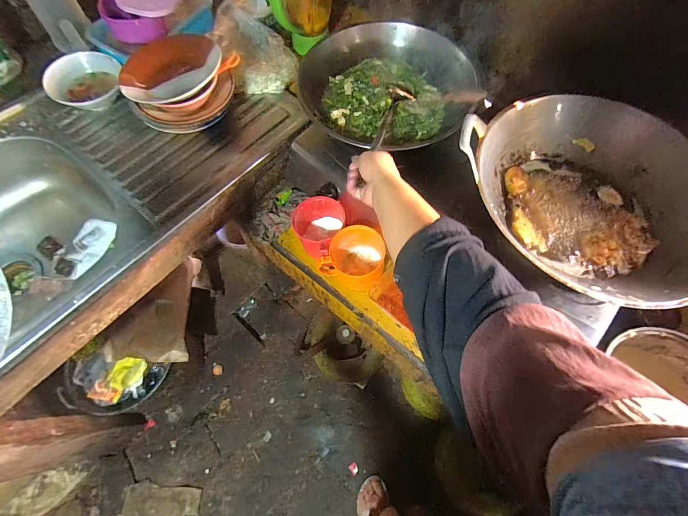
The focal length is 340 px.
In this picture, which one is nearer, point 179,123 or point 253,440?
point 179,123

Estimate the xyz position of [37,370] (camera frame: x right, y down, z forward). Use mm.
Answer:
(-573, 210, 647)

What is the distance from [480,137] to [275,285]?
1076mm

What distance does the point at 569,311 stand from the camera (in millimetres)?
574

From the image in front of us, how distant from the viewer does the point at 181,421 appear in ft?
4.072

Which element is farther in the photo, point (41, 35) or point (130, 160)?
point (41, 35)

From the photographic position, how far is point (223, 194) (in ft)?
2.383

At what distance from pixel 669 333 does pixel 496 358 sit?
0.538 metres

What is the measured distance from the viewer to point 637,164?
60.7 cm

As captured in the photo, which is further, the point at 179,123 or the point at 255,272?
the point at 255,272

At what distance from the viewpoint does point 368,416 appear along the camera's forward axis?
3.924ft

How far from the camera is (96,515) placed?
3.665 feet

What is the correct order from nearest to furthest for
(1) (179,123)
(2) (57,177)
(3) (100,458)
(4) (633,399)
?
1. (4) (633,399)
2. (1) (179,123)
3. (2) (57,177)
4. (3) (100,458)

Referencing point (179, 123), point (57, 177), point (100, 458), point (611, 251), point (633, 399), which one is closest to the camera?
point (633, 399)

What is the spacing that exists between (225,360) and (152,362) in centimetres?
30.6

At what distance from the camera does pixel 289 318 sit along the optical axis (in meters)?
1.446

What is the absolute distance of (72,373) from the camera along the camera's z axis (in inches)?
40.70

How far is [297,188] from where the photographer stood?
83.2 centimetres

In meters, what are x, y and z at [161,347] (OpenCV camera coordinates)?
(-0.573, 0.281, 1.084)

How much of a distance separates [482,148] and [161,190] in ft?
2.031

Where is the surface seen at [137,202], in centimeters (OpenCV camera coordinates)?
(-41.6, -11.3, 69.0)

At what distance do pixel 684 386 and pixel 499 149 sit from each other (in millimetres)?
511

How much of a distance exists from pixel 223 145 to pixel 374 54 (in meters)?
0.408
